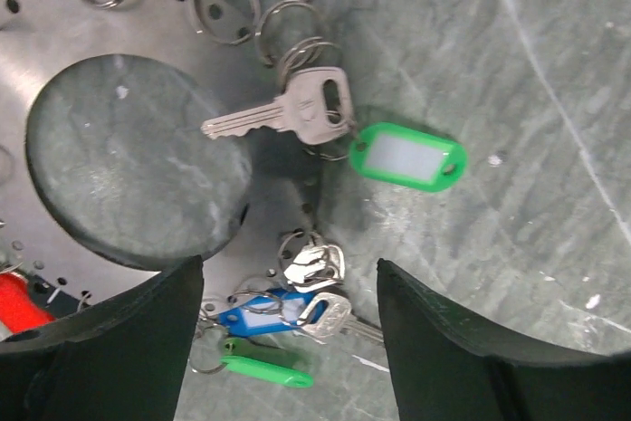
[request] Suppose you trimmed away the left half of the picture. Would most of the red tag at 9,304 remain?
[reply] no
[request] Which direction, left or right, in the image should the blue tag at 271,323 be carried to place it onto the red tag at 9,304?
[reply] left
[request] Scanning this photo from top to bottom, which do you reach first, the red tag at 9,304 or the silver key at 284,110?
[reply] the silver key
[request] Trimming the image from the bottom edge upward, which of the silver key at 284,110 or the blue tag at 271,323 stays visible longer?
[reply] the silver key
